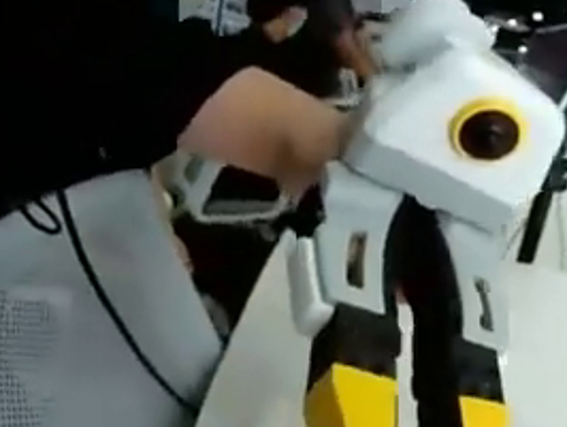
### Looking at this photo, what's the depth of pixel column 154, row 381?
286 mm

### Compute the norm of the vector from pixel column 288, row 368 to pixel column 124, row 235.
164 mm

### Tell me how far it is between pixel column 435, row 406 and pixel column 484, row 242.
75 mm

